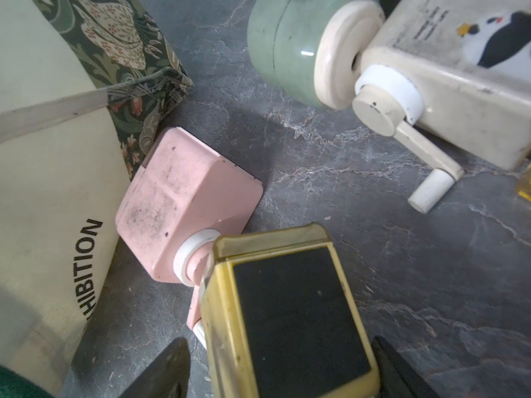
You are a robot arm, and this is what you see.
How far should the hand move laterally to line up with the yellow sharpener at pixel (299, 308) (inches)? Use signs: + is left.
-0.2

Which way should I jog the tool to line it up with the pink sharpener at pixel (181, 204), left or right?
left

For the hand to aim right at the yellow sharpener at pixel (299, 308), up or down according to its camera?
up

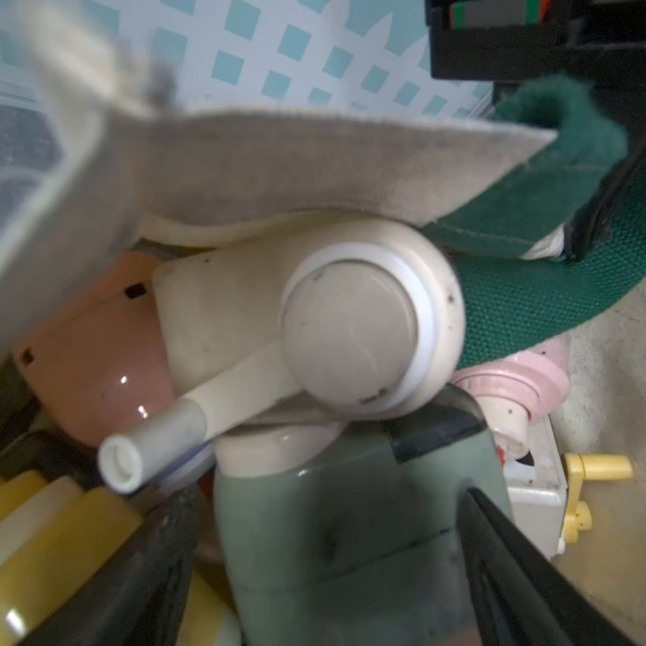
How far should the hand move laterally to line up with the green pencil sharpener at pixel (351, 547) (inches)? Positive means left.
-0.2

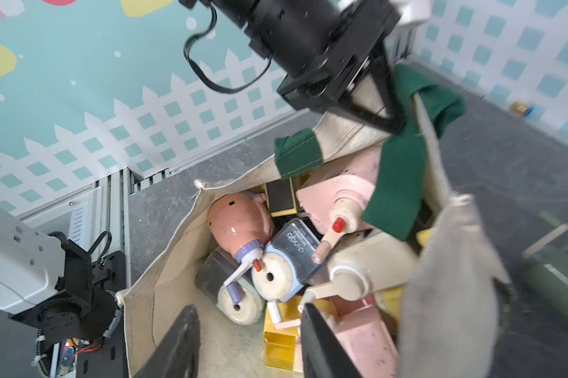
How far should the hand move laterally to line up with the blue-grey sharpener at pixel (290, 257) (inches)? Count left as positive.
-1.6

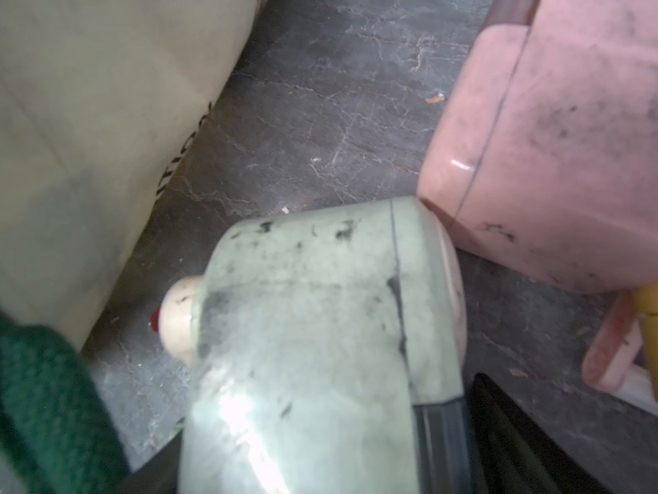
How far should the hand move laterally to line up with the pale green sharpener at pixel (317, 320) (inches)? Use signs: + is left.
+0.4

